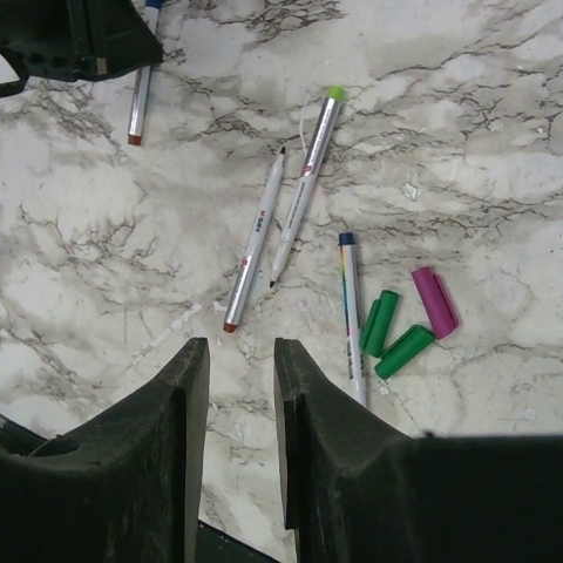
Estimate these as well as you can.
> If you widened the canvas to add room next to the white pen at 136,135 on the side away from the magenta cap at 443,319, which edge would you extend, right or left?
left
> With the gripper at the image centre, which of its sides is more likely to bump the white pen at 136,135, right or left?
left
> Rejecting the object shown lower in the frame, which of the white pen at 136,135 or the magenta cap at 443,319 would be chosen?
the white pen
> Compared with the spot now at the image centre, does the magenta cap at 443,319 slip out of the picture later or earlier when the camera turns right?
later
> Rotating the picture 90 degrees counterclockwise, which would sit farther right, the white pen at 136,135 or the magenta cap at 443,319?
the magenta cap
